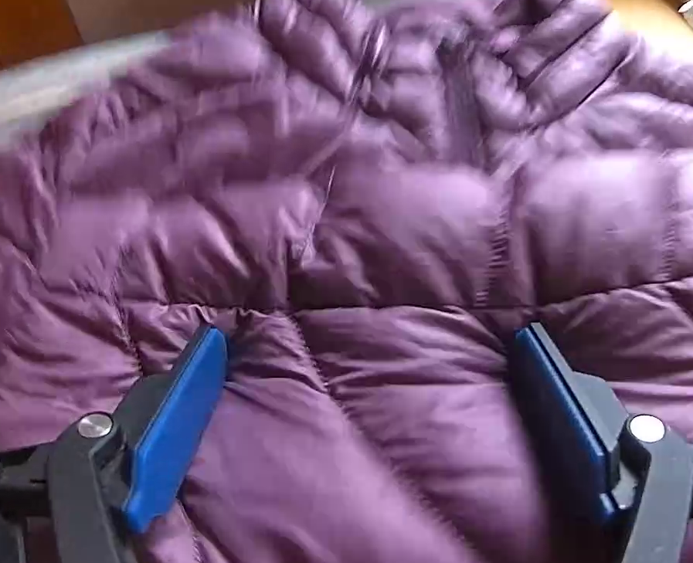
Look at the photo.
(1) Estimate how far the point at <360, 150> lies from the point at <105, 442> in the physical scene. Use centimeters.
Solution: 12.1
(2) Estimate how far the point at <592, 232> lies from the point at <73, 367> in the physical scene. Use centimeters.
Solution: 15.3
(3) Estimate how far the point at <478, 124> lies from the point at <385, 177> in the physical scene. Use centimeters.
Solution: 4.7
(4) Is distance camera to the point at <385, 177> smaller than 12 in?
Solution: yes
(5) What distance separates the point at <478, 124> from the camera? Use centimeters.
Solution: 16.3
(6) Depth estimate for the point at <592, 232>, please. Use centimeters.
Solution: 12.4
